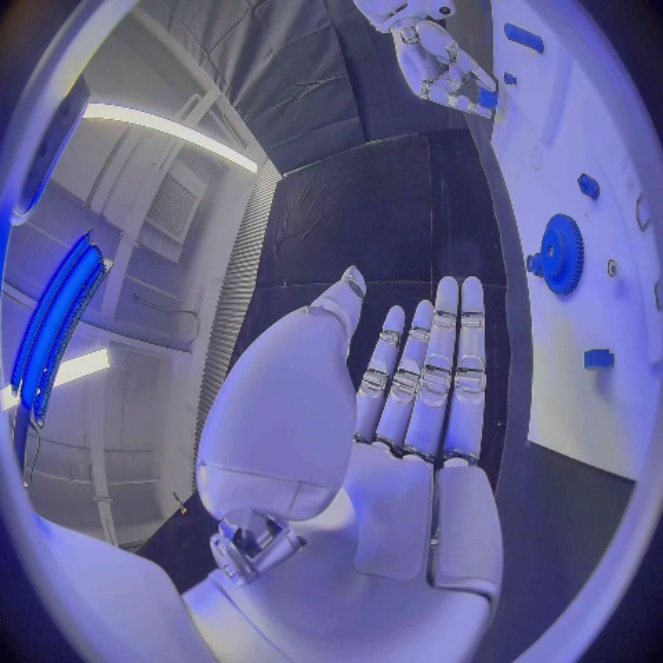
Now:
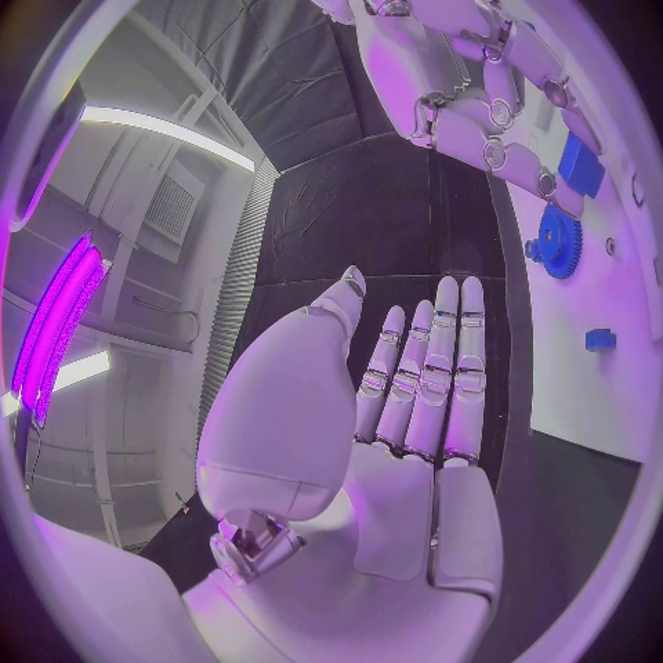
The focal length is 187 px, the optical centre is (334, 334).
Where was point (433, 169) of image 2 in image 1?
[434, 175]
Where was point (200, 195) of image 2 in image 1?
[202, 195]
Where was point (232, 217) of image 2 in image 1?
[234, 218]
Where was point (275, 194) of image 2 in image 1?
[277, 196]
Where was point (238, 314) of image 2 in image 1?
[238, 315]
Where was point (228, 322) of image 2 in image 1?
[228, 323]
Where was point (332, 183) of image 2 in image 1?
[334, 186]
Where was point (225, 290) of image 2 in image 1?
[226, 291]
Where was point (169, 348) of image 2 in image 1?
[168, 348]
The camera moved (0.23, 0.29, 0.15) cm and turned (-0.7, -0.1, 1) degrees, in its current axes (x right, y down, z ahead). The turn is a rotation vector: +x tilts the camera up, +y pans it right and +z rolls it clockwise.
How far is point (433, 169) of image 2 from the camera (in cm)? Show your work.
Match in image 1: (434, 175)
Lens distortion: too large to triangulate
Depth ≈ 73.0 cm
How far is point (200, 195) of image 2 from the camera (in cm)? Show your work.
Match in image 1: (202, 195)
Lens distortion: too large to triangulate
Depth ≈ 153.5 cm
